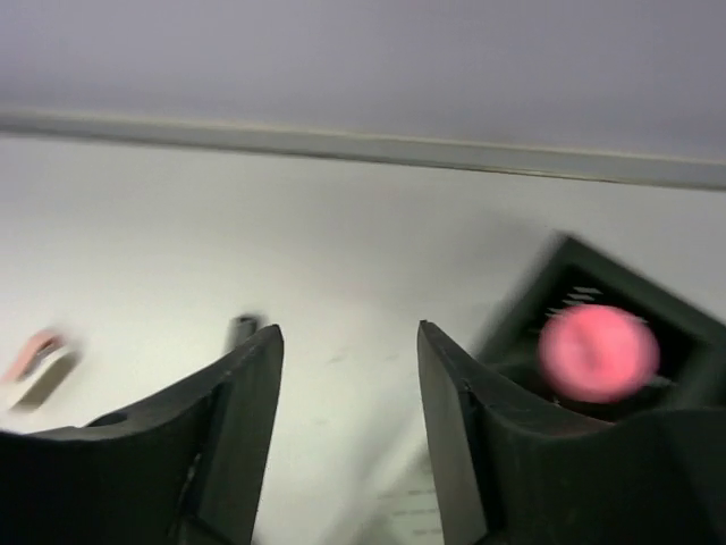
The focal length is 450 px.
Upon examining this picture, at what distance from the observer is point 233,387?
0.302ft

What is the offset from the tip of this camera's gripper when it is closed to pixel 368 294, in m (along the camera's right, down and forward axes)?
(0.008, -0.003, 0.241)

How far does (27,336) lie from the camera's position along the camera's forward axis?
42.8cm

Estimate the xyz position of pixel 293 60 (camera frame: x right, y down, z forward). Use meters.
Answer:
(-0.064, -0.192, 0.398)

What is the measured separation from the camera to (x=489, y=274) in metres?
0.380

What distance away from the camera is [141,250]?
443 mm

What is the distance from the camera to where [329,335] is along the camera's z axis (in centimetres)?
38.3

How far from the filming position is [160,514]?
63mm

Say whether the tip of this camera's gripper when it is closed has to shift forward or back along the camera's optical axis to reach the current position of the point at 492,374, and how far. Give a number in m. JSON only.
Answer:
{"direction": "back", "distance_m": 0.050}

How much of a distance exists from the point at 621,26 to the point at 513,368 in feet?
0.815

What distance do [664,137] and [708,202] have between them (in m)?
0.067

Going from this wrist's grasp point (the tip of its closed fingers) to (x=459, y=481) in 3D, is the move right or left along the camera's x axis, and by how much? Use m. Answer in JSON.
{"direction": "right", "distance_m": 0.022}

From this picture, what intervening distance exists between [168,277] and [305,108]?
0.708ft

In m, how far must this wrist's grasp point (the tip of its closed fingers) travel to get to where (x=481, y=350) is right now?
0.110

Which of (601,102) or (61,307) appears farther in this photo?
(61,307)

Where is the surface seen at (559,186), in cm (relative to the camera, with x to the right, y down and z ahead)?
(17.4, -8.0, 39.9)

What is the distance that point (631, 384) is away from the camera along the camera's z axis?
0.194 m

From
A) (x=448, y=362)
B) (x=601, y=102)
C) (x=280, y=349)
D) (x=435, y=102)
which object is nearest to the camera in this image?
(x=448, y=362)

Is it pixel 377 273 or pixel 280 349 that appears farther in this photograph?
pixel 377 273

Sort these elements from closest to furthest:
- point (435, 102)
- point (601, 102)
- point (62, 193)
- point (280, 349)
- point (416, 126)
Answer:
point (280, 349) → point (601, 102) → point (435, 102) → point (416, 126) → point (62, 193)

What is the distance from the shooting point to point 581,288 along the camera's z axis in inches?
9.51

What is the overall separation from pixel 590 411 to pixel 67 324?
448 mm

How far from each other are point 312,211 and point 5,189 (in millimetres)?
365

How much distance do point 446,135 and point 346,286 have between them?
0.186m

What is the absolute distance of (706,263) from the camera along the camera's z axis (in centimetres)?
35.5

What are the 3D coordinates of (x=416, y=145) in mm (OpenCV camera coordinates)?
(52, -132, 455)

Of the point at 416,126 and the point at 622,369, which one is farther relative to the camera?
the point at 416,126
